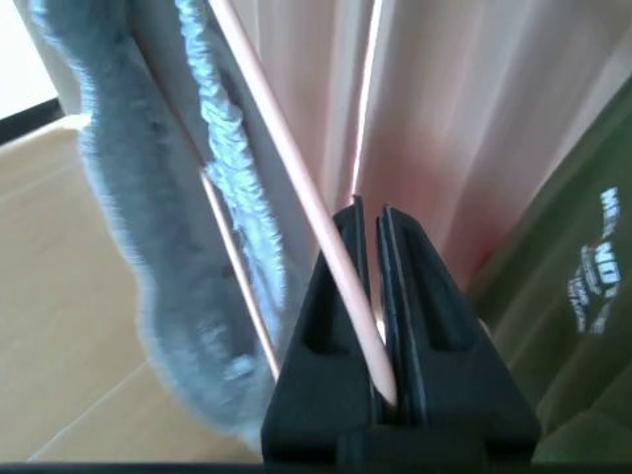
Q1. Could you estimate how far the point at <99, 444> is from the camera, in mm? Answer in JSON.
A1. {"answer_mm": 1004}

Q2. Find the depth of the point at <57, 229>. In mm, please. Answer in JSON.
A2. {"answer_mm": 1386}

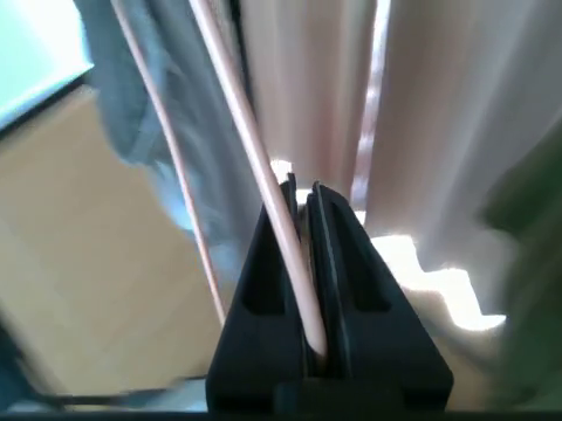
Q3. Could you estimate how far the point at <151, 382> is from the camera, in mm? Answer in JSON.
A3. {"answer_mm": 1036}

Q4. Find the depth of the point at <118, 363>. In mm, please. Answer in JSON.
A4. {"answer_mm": 1080}

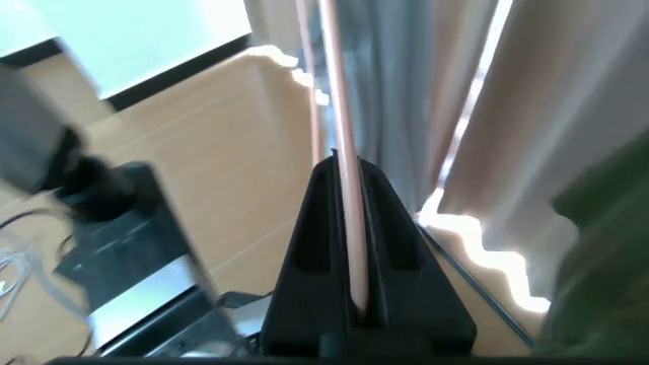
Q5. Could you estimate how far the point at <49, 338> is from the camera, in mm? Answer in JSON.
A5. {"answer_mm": 1080}

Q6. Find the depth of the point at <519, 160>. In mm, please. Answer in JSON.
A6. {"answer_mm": 751}

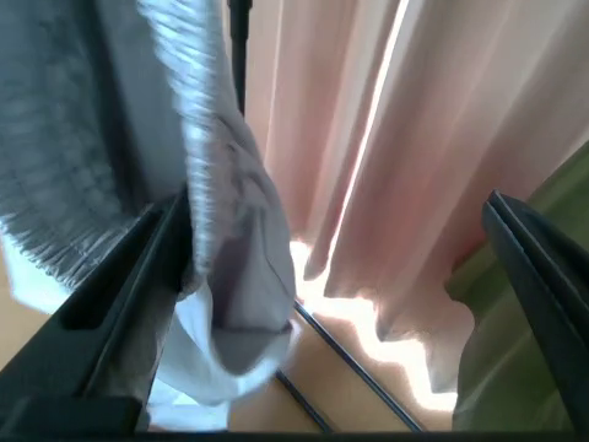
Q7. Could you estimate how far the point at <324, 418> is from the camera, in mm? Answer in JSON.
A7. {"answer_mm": 957}

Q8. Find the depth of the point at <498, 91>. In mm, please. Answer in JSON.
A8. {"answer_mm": 510}

